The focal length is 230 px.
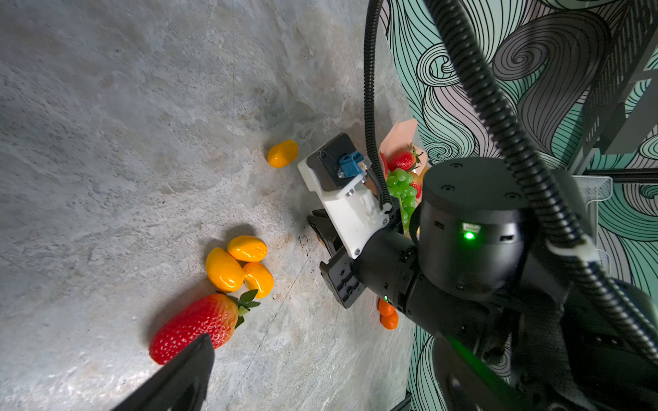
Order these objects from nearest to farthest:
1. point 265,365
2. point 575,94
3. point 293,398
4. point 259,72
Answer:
point 259,72 < point 265,365 < point 293,398 < point 575,94

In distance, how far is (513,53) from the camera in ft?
1.572

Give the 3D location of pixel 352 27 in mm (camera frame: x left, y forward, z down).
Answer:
(-44, 361, -268)

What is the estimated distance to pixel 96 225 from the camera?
5.55 inches

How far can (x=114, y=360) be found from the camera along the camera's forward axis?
0.495ft

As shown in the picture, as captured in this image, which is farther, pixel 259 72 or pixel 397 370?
pixel 397 370

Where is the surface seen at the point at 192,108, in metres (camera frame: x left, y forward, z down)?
(0.103, 0.181, -0.075)

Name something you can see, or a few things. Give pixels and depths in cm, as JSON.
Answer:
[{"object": "loose strawberry", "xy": [194, 325], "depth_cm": 16.6}]

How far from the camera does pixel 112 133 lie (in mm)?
145

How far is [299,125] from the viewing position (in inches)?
10.97

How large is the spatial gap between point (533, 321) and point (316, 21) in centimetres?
35.0

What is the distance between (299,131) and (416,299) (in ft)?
0.687

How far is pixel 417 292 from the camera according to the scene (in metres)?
0.171

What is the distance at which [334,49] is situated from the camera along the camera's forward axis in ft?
1.071

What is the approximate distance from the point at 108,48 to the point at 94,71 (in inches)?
0.65

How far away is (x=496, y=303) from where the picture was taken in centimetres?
13.6

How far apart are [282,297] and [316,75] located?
261 mm

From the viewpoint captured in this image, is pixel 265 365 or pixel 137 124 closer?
pixel 137 124
